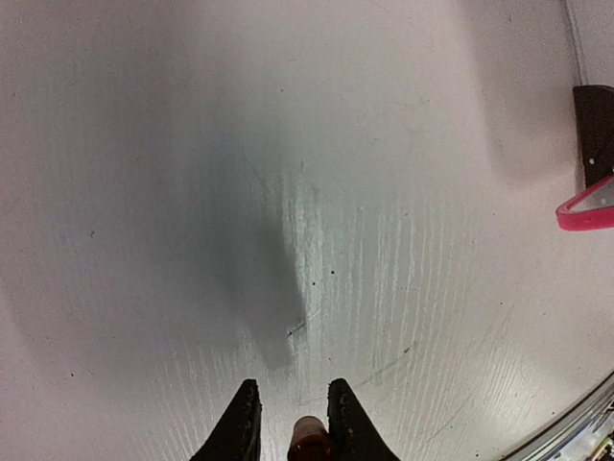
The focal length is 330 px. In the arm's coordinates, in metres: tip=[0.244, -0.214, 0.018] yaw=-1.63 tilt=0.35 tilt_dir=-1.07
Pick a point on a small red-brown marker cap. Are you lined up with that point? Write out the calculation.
Small red-brown marker cap: at (309, 440)
Going straight down, the gripper lands at: (299, 390)
Error right in the image ≈ -0.004 m
Error up in the image ≈ 0.002 m
Image right, in the arm's axes = (cos(yaw), sin(yaw)) = (cos(-1.63), sin(-1.63)) = (-0.059, -0.998)
Image up, in the arm's axes = (-sin(yaw), cos(yaw)) = (0.998, -0.059)
Move = error right × image right + error up × image up = -0.004 × (-0.059, -0.998) + 0.002 × (0.998, -0.059) = (0.002, 0.004) m
New position = tip + move = (0.244, -0.214) + (0.002, 0.004) = (0.246, -0.210) m
Length of the move = √(0.002² + 0.004²) = 0.004 m
Lined up (within 0.02 m)? 0.004 < 0.02, so yes
